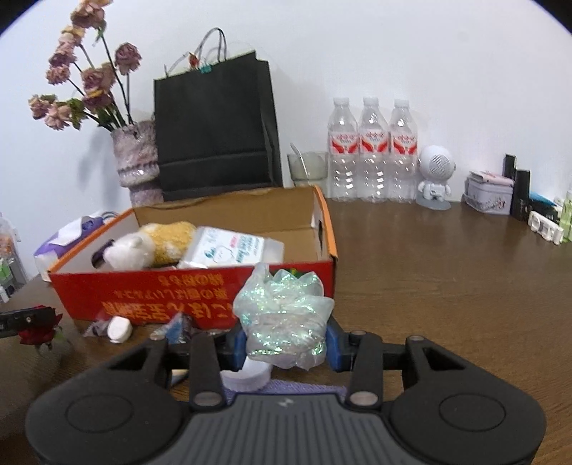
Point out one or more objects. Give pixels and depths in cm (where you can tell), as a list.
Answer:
- white packet [229,250]: 22.5 cm
- glass [307,166]
- round white lid [247,377]: 16.3 cm
- crinkled iridescent plastic bag [282,315]: 12.9 cm

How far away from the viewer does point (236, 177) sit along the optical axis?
499 mm

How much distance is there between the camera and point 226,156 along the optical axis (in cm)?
48.3

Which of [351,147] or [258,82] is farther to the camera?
[351,147]

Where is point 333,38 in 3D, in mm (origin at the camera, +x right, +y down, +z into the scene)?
(98, -470, 420)

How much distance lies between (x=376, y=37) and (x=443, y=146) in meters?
0.289

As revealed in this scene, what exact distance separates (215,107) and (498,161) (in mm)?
662

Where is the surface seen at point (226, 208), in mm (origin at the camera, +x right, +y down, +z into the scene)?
(-97, -79, 413)

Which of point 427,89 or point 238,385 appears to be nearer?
point 238,385

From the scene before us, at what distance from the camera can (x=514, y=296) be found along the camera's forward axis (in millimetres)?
225

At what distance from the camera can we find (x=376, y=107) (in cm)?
45.7

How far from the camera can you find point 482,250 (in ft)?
1.067

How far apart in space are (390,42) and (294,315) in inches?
23.71

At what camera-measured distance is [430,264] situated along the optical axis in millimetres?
306

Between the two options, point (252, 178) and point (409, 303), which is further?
point (252, 178)

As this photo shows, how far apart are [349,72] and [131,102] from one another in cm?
57.1

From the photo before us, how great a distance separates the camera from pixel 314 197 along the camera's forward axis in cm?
39.9

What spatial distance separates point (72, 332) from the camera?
0.767ft
